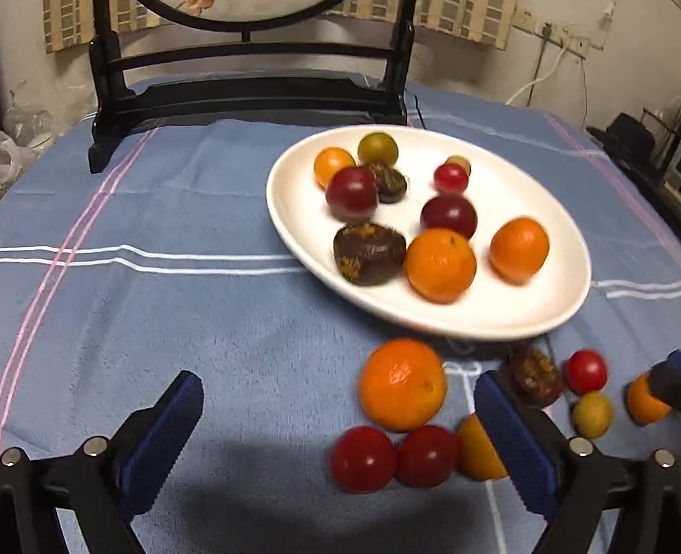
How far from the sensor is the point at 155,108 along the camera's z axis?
1.073 ft

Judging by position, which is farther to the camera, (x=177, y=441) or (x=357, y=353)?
(x=357, y=353)

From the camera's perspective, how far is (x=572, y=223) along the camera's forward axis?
0.812ft

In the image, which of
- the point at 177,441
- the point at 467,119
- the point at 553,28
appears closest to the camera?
the point at 177,441

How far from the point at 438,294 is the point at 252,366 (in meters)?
0.112

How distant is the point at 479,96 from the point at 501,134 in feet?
2.292

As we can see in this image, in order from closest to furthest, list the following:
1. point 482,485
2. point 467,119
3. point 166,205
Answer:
point 482,485
point 166,205
point 467,119

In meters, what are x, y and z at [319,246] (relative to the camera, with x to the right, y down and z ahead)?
(-0.014, -0.020, 0.227)

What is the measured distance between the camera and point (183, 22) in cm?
25.6

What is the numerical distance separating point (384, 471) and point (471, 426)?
1.80 inches

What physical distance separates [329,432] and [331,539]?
0.054m

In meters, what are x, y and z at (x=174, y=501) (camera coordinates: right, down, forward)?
(-0.075, 0.101, 0.117)

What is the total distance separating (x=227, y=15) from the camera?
0.265 meters

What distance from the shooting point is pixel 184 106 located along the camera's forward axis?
333 mm

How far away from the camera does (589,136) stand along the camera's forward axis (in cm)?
102.2

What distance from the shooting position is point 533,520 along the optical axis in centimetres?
12.3

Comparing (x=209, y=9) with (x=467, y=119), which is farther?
(x=467, y=119)

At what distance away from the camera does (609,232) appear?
1.016ft

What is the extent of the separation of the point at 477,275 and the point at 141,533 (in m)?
0.253

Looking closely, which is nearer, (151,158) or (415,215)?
(415,215)

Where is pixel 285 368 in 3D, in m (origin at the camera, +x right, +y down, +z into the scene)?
(-0.029, 0.048, 0.173)

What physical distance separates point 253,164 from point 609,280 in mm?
361

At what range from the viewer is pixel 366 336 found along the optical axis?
19.1cm
